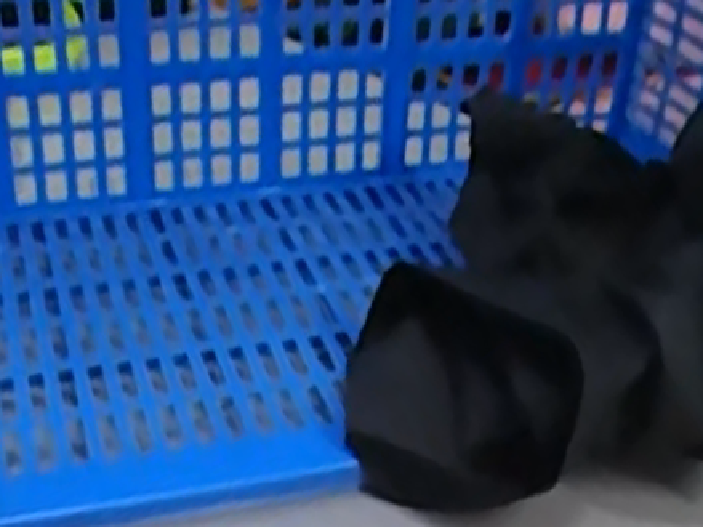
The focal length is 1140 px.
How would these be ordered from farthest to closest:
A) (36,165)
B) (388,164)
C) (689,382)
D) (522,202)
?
(388,164)
(36,165)
(522,202)
(689,382)

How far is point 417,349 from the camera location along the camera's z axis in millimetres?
629

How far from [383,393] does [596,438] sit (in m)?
0.118

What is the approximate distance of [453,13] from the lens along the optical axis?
797 mm

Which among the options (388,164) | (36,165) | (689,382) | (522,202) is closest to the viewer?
(689,382)

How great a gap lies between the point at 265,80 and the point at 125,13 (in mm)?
105

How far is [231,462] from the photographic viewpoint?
57.5 centimetres

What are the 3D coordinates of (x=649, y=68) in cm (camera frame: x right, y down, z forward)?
(22.3, -14.6, 86.1)

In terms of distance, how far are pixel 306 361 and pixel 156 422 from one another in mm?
96

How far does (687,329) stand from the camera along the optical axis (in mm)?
579

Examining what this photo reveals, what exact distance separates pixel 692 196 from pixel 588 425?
0.581ft

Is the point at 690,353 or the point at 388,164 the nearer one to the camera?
the point at 690,353

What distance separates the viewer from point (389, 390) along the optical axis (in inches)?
24.32

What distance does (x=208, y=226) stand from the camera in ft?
2.583

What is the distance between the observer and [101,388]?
620 mm

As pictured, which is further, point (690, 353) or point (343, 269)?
point (343, 269)

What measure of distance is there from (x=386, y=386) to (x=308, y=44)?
27.2 cm

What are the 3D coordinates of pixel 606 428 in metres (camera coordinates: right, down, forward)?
(0.123, 0.080, 0.559)

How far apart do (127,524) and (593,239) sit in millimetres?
302

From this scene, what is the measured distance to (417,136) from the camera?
0.837m

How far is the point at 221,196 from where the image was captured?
798 millimetres

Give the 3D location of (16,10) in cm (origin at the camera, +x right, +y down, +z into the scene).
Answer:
(-21.2, -16.1, 71.3)

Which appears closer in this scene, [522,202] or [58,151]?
[522,202]
